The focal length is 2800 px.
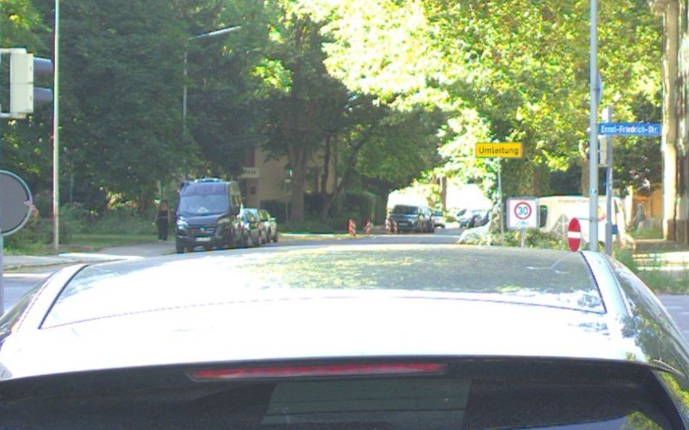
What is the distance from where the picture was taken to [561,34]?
65.9m

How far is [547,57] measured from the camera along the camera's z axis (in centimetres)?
6446

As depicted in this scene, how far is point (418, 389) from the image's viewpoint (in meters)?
4.09

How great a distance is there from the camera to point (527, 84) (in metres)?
62.8

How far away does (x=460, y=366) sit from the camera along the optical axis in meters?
4.10

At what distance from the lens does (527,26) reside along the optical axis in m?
64.6

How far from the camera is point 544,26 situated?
6597 cm

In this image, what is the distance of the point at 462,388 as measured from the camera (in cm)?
406
